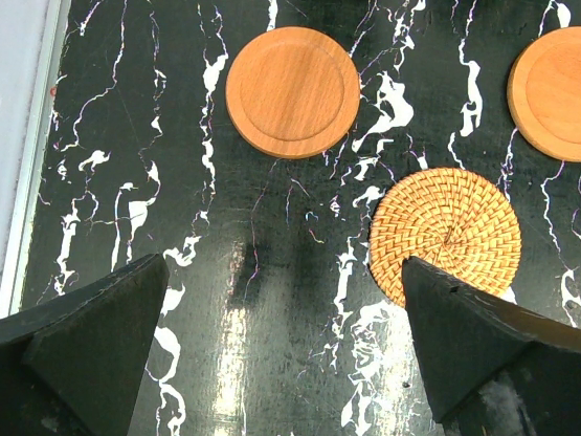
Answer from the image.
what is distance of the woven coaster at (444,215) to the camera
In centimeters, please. I'd estimate 26.4cm.
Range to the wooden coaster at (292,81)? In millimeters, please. Approximately 274mm.
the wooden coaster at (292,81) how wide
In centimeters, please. Probably around 8.9cm.
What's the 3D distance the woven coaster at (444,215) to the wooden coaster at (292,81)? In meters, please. Around 0.133m.
